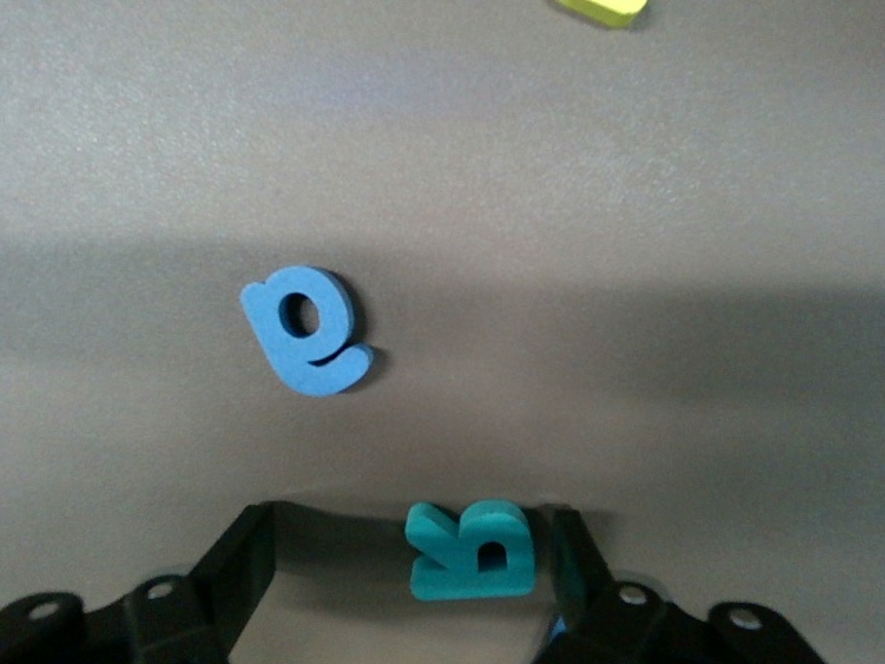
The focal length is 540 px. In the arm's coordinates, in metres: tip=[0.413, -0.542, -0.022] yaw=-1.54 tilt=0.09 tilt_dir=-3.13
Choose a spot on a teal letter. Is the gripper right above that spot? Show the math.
Teal letter: pixel (474, 551)
Spot straight below the gripper: (413, 540)
Error right in the image ≈ 0.018 m
Error up in the image ≈ 0.009 m (measured parallel to the ground, though from here the point appears below the landing spot)
Image right, in the arm's axes = (cos(yaw), sin(yaw)) = (cos(-1.54), sin(-1.54)) = (0.031, -1.000)
Image up, in the arm's axes = (-sin(yaw), cos(yaw)) = (1.000, 0.031)
Move = error right · image right + error up · image up = 0.018 · (0.031, -1.000) + 0.009 · (1.000, 0.031) = (0.010, -0.018) m
Goal = tip + move = (0.413, -0.542) + (0.010, -0.018) = (0.423, -0.560) m
Length of the move = √(0.010² + (-0.018)²) = 0.021 m
Lined up (within 0.02 m)? 0.021 ≥ 0.02, so no
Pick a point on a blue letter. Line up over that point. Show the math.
Blue letter: pixel (307, 328)
Spot straight below the gripper: (413, 540)
Error right in the image ≈ -0.023 m
Error up in the image ≈ 0.069 m
Image right, in the arm's axes = (cos(yaw), sin(yaw)) = (cos(-1.54), sin(-1.54)) = (0.031, -1.000)
Image up, in the arm's axes = (-sin(yaw), cos(yaw)) = (1.000, 0.031)
Move = error right · image right + error up · image up = -0.023 · (0.031, -1.000) + 0.069 · (1.000, 0.031) = (0.068, 0.025) m
Goal = tip + move = (0.413, -0.542) + (0.068, 0.025) = (0.481, -0.517) m
Length of the move = √(0.068² + 0.025²) = 0.072 m
Lined up already (within 0.02 m)? 0.072 ≥ 0.02, so no
